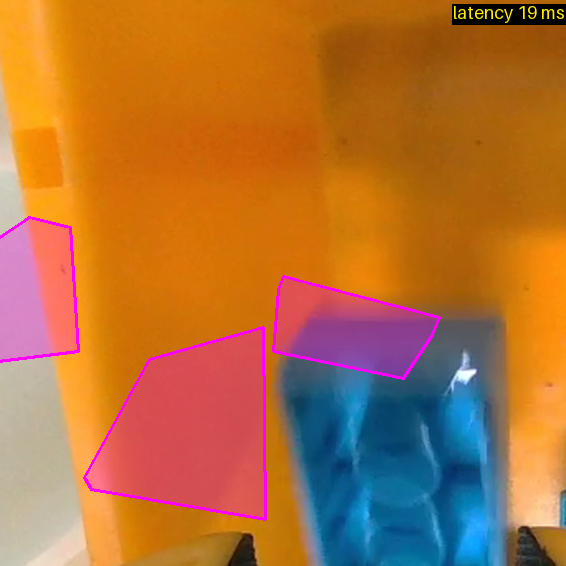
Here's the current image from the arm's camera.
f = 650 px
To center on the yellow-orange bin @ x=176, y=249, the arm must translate left.
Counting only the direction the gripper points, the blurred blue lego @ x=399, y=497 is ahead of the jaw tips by 0.019 meters.
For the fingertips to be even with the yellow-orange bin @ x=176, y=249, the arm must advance 0.021 meters.
